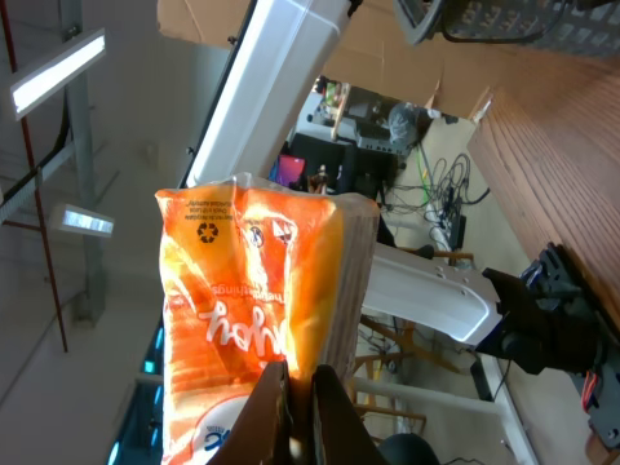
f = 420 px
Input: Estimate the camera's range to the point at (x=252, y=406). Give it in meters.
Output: Somewhere near 0.07 meters.
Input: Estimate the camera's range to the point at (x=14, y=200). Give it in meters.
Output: Somewhere near 2.98 meters.
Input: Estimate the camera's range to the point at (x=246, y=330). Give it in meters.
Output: Somewhere near 0.11 meters.
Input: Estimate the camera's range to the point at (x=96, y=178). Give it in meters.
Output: Somewhere near 4.15 meters.
